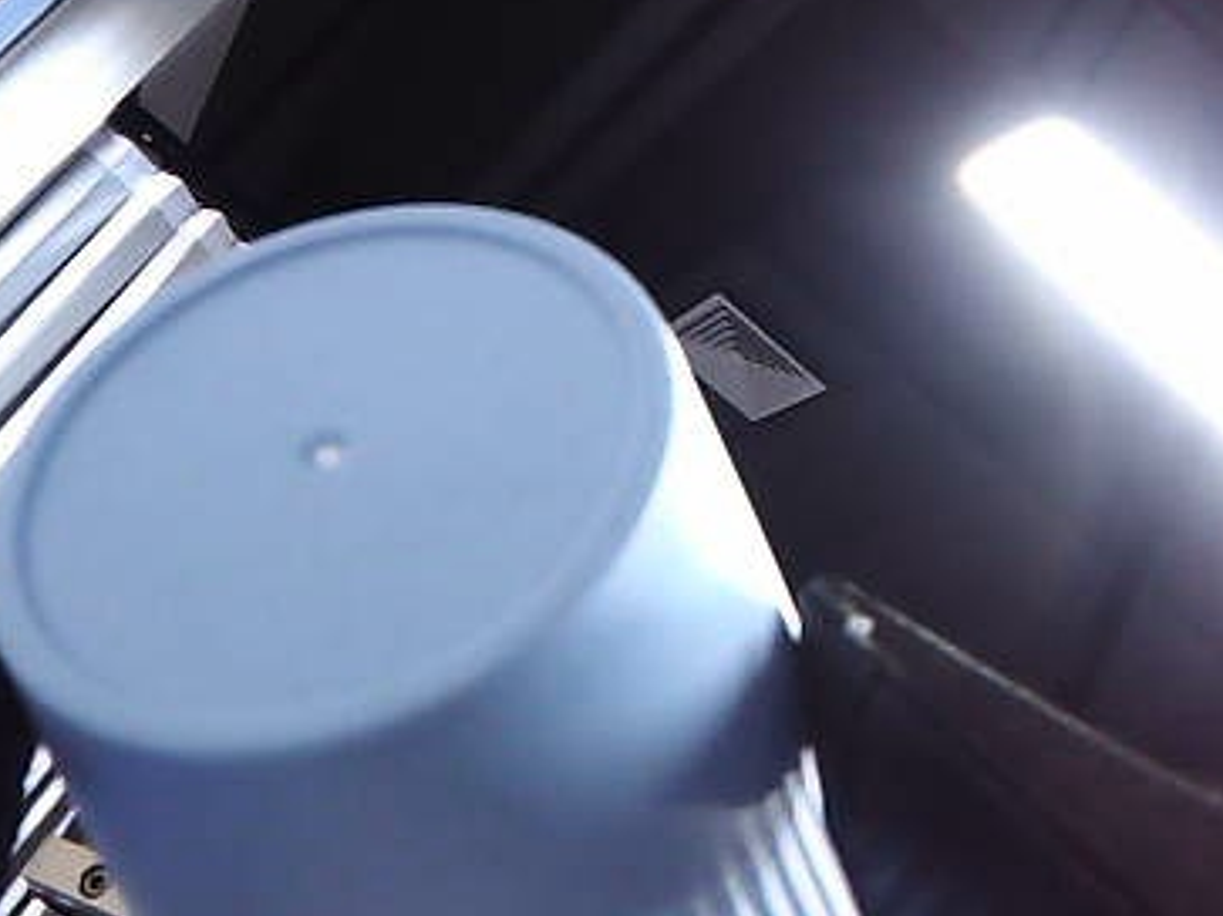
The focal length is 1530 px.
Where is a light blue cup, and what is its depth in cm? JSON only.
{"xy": [389, 611], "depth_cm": 10.2}
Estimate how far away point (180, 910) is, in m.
0.109
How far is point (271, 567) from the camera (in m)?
0.108
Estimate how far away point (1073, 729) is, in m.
0.102
